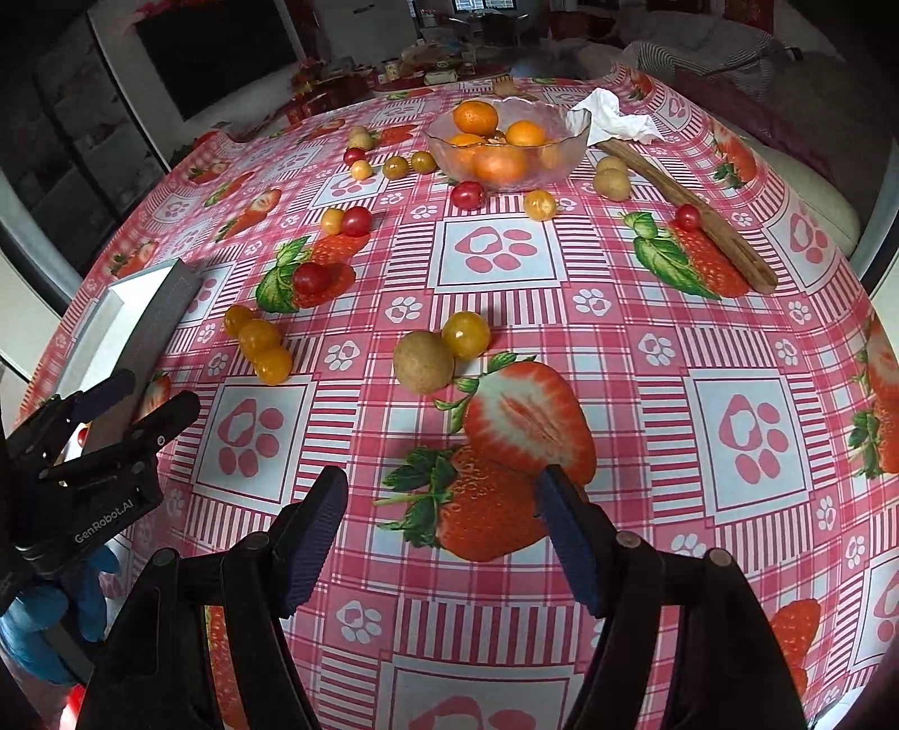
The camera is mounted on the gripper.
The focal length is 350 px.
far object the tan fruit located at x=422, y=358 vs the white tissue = white tissue
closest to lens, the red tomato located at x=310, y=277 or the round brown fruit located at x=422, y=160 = red tomato
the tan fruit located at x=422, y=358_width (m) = 0.024
